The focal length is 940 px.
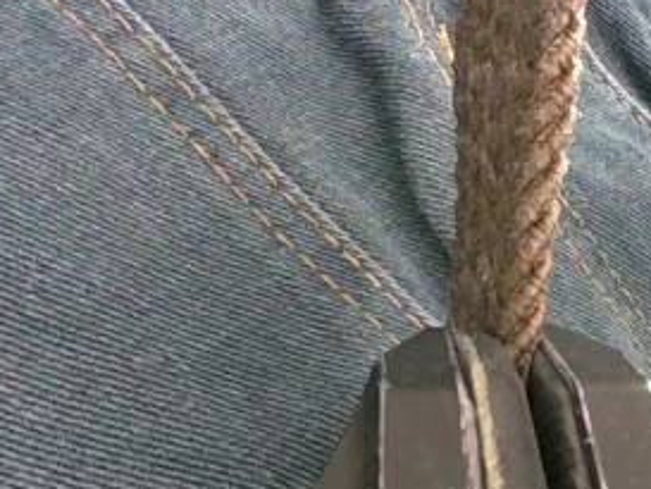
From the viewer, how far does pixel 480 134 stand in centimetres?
8.9

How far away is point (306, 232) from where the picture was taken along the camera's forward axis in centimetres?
15.0

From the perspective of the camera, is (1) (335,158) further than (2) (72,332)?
Yes

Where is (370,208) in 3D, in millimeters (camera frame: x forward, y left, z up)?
(156, -8, 6)

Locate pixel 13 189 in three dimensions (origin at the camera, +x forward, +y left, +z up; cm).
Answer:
(13.6, 4.2, 0.7)

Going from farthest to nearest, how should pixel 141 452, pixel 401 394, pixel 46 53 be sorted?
pixel 46 53 > pixel 141 452 > pixel 401 394

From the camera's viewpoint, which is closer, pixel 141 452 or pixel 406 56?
pixel 141 452

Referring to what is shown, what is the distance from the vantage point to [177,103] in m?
0.154

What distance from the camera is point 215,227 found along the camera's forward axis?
0.474ft

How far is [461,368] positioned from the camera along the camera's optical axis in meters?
0.076

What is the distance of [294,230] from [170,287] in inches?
0.89

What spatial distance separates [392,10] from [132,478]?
3.93 inches

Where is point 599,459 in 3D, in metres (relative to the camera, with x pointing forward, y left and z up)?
(0.064, -0.019, -0.015)

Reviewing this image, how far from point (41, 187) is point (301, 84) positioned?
4.9cm

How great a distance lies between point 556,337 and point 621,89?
0.407 ft

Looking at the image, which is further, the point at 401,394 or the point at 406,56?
the point at 406,56

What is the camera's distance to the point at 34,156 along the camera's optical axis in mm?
140

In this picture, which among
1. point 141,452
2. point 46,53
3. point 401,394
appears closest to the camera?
point 401,394

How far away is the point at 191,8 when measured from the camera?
167mm

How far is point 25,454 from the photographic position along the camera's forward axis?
116 mm

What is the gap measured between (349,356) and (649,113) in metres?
0.092

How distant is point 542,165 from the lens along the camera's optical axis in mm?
81
